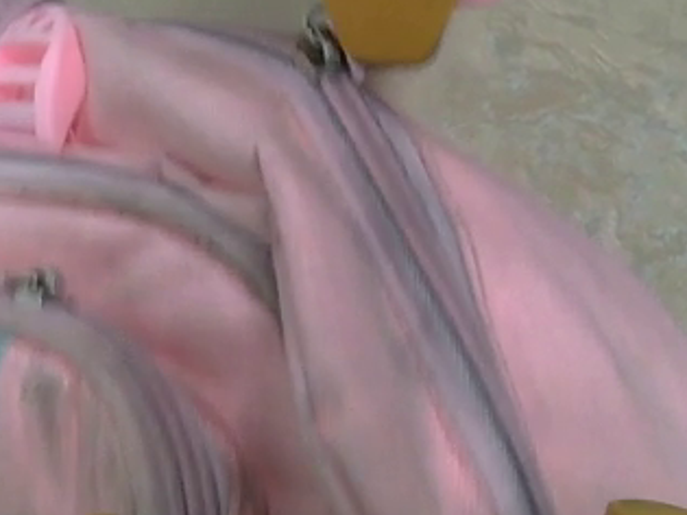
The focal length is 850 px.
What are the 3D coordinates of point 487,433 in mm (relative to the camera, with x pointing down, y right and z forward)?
(28, 23, 137)

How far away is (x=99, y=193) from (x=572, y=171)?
150mm

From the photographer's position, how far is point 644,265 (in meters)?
0.25

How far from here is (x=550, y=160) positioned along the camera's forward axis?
27.5 cm

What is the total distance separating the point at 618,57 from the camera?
0.934 feet

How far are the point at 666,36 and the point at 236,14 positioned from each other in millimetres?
165

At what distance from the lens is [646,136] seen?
26.9cm

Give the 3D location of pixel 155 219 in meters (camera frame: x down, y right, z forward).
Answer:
(-0.008, -0.041, 0.189)

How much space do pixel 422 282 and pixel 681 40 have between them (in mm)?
183

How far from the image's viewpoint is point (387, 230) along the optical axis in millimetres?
154

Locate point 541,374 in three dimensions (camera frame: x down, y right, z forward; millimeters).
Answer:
(20, 34, 147)

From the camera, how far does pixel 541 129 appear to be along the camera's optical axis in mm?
281

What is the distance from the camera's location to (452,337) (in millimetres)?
144

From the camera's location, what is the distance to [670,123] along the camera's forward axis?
0.882 feet

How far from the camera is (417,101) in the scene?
0.30 meters
